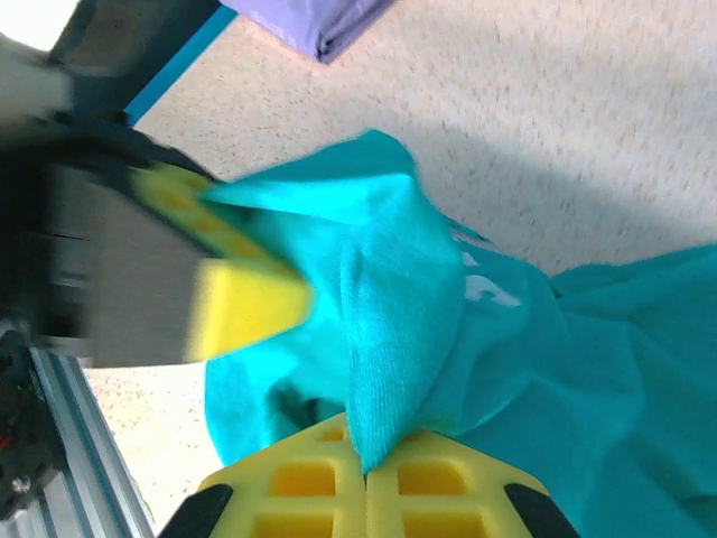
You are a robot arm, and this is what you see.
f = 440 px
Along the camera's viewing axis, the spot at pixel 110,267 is 116 millimetres out.
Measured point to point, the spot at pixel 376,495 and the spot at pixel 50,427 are 452 millimetres apart.
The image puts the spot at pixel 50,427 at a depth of 395 millimetres.
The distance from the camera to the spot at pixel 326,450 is 74 millimetres.
